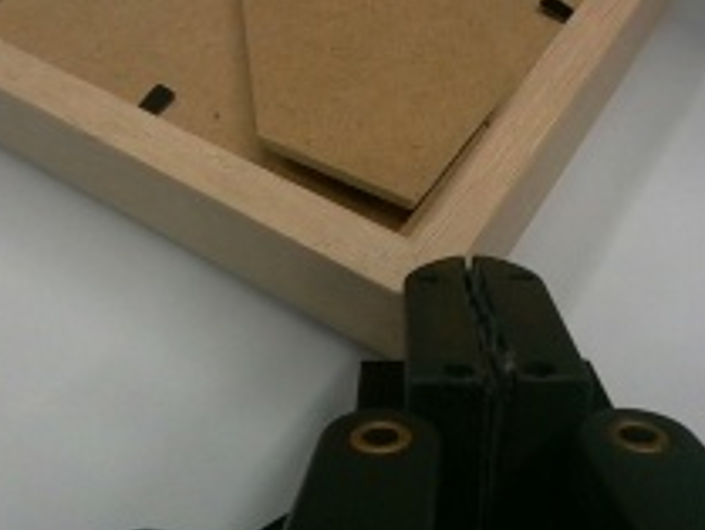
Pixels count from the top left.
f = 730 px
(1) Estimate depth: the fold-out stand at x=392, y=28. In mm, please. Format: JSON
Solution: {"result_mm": 135}
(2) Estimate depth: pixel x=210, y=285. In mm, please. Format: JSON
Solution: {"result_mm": 144}
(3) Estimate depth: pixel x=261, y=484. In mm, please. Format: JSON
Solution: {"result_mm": 121}
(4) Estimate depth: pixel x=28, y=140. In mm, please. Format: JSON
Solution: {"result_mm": 149}
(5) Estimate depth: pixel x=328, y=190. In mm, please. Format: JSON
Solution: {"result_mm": 117}
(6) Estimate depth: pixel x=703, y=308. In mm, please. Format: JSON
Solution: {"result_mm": 131}
